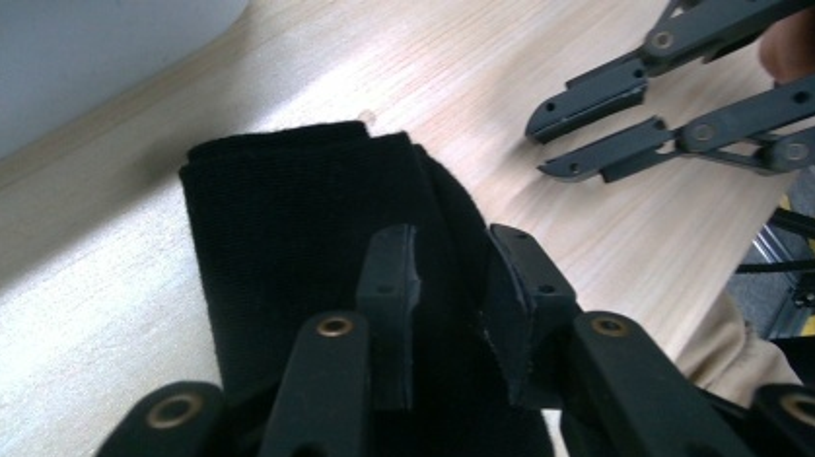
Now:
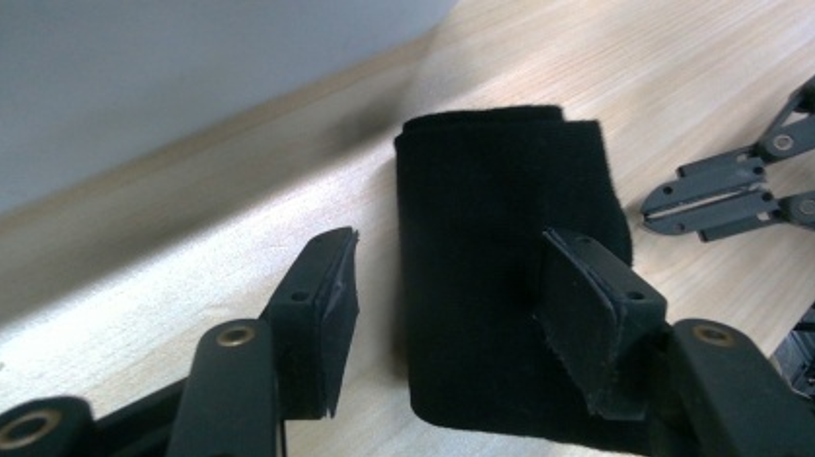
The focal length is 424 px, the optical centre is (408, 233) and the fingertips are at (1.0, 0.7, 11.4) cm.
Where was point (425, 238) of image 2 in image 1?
[221, 292]
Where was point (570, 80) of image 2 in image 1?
[428, 59]
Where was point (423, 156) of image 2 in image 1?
[208, 194]
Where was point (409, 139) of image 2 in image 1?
[190, 173]
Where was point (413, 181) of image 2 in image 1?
[201, 225]
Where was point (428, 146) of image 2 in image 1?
[212, 182]
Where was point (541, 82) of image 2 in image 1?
[391, 67]
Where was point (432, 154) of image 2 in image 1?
[218, 191]
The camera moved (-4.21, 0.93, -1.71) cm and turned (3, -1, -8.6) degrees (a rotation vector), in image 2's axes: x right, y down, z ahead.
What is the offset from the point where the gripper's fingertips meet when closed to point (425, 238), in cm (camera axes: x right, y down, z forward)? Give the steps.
In image 1: (221, 292)
Lens distortion: small
Corrected for the turn = (221, 292) rotated by (-3, 1, 8.6) degrees = (220, 286)
Parallax in x = 220 - 425 = -205 px
Pixels from centre = 220 - 408 = -188 px
Depth = (focal length × move right - pixels from centre × move ahead) / parallax = (424 × (-4.21) - (-188) × (-1.71)) / (-205) = (-1785.04 - 321.48) / (-205) = -2106.52 / (-205) = 10.3 cm
Right of the camera = (x - centre x) × depth / focal length = (425 - 408) × 10.3 / 424 = 0.4 cm
Down from the camera = (y - centre y) × depth / focal length = (238 - 233) × 10.3 / 424 = 0.1 cm
From the fingertips = (right, down, depth) - fingertips = (0.4, 0.1, 10.3) - (1.0, 0.7, 11.4) = (-0.6, -0.6, -1.1) cm
Between the fingers? yes
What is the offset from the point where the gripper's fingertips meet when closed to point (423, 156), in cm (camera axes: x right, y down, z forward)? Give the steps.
In image 1: (208, 194)
Lens distortion: small
Corrected for the turn = (208, 194) rotated by (-3, 1, 8.6) degrees = (224, 188)
Parallax in x = 224 - 423 = -199 px
Pixels from centre = 224 - 408 = -184 px
Depth = (focal length × move right - pixels from centre × move ahead) / parallax = (424 × (-4.21) - (-184) × (-1.71)) / (-199) = (-1785.04 - 314.64) / (-199) = -2099.68 / (-199) = 10.6 cm
Right of the camera = (x - centre x) × depth / focal length = (423 - 408) × 10.6 / 424 = 0.4 cm
Down from the camera = (y - centre y) × depth / focal length = (156 - 233) × 10.6 / 424 = -1.9 cm
From the fingertips = (right, down, depth) - fingertips = (0.4, -1.9, 10.6) - (1.0, 0.7, 11.4) = (-0.6, -2.6, -0.8) cm
Between the fingers? no
